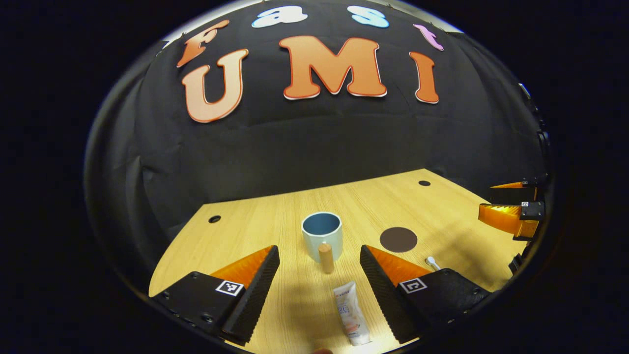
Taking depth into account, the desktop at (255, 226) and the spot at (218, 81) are 0.64 m apart.
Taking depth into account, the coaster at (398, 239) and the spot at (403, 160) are 0.48 m apart.
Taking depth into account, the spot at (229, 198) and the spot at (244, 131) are 0.35 m apart.
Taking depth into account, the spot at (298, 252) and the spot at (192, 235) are 0.37 m apart.
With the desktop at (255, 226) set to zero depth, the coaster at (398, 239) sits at -0.12 m.
